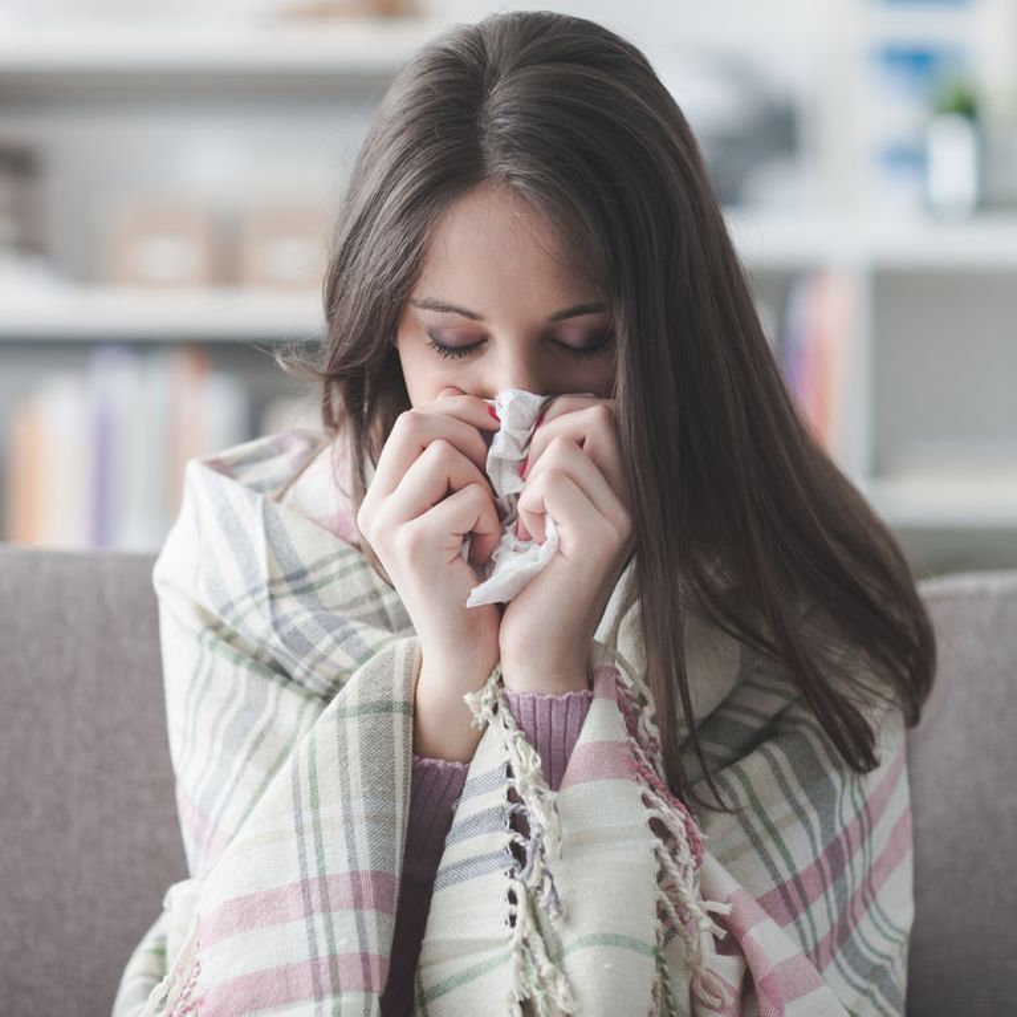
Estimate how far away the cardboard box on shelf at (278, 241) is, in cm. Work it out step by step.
Opposite edges: (238, 247), (327, 247)
Physical span ≈ 15.7 cm
Span in pixels = 327 - 238 = 89 px
Focal length ≈ 1410 px
Depth = focal length · physical span / span in pixels = 1410 · 15.7 / 89 = 248.7 cm
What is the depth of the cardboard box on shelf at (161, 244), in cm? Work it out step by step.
Opposite edges: (107, 243), (215, 243)
Physical span ≈ 19.1 cm
Span in pixels = 215 - 107 = 108 px
Depth = focal length · physical span / span in pixels = 1410 · 19.1 / 108 = 249.4 cm
